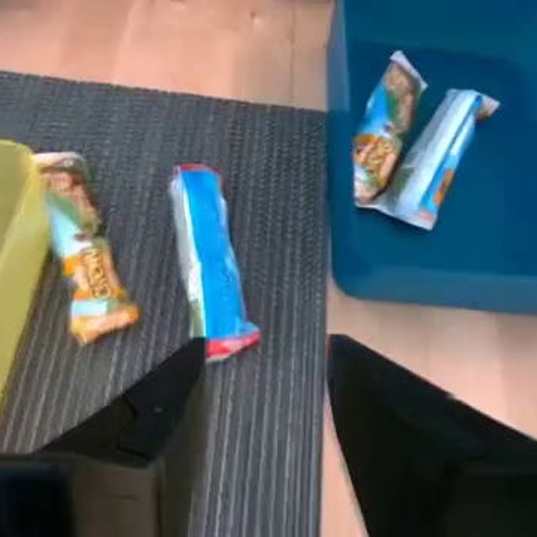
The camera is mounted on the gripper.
> Any idea how wide the blue bar is?
(A) 6.6 cm
(B) 9.2 cm
(C) 3.3 cm
(D) 4.7 cm
C
> What is the real-world size of the blue bar at its longest?
(A) 52.0 cm
(B) 12.9 cm
(C) 25.9 cm
B
> Where along the depth axis is the blue bar, counting from the camera?
(A) 10.3 cm
(B) 17.3 cm
(C) 29.0 cm
(D) 6.1 cm
C
